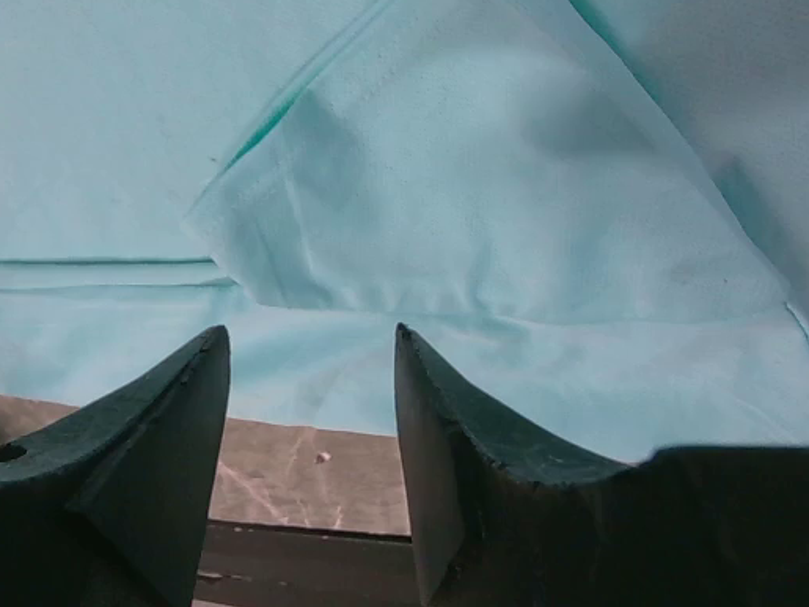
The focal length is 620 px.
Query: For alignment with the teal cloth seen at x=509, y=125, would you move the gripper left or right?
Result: The teal cloth is positioned to the gripper's right.
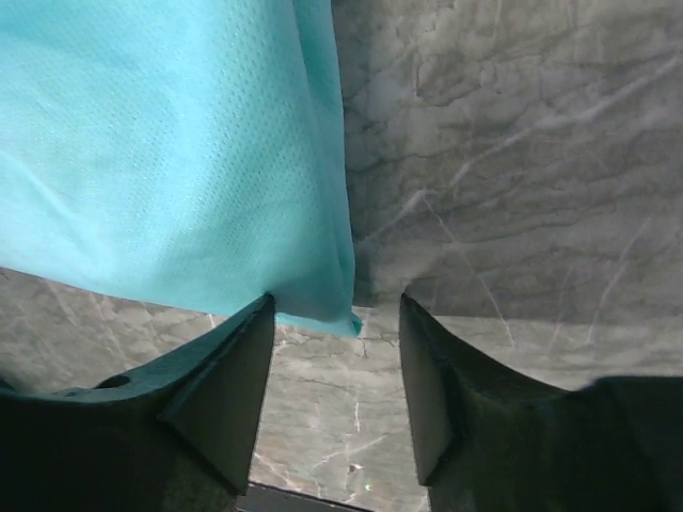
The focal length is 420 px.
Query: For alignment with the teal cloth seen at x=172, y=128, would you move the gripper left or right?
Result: The teal cloth is positioned to the gripper's left.
